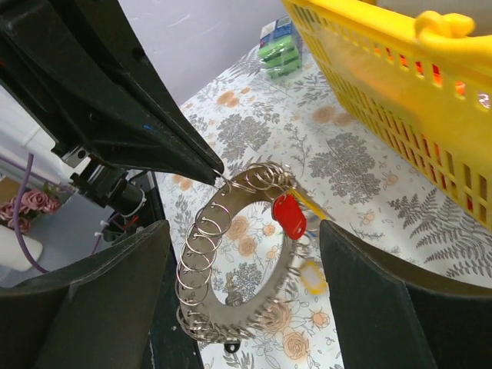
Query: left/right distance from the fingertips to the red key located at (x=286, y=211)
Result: Right by 28 mm
